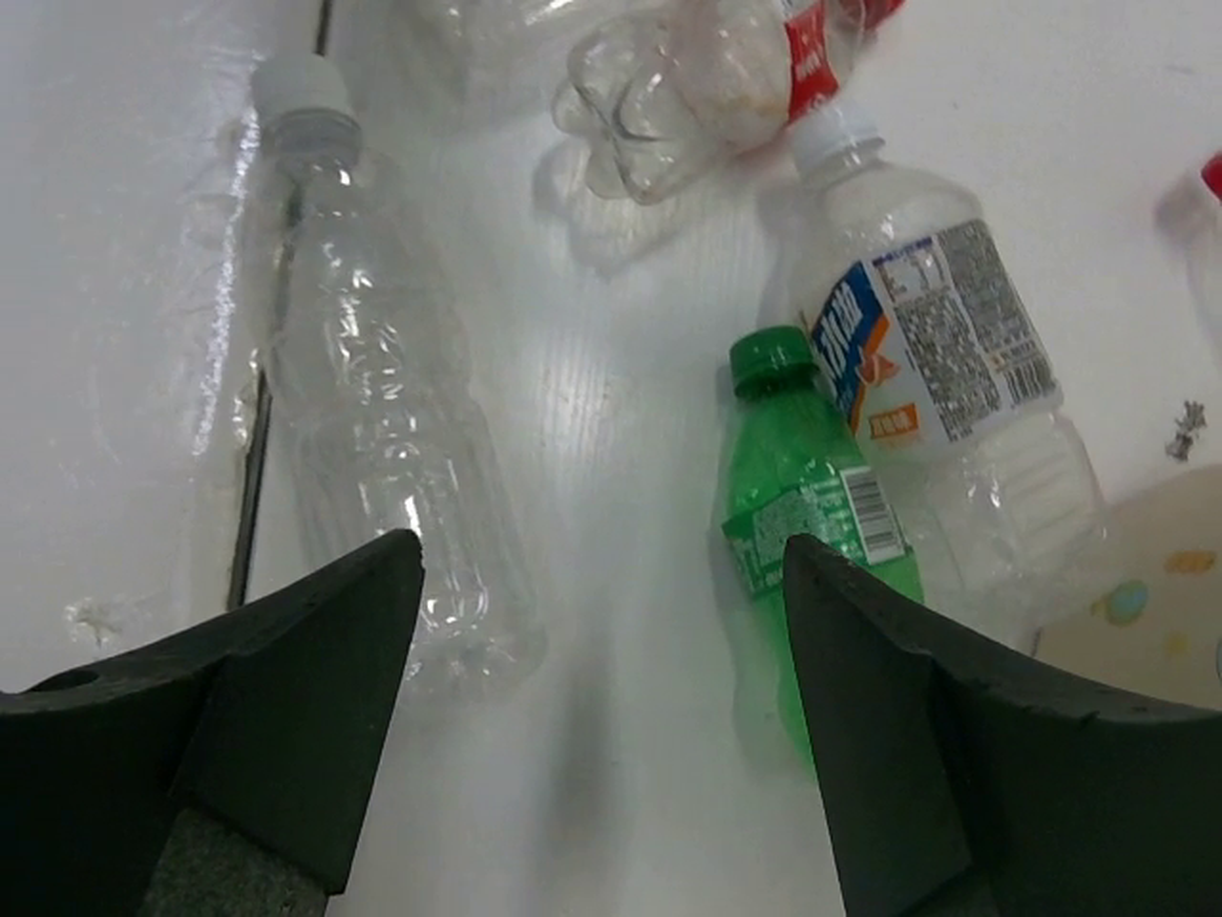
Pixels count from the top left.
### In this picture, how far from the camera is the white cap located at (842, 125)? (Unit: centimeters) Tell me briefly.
About 27.1 centimeters from the camera.

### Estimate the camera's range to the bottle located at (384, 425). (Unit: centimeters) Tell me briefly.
Looks like 27.4 centimeters.

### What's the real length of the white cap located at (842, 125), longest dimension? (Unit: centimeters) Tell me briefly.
About 3.0 centimeters, I think.

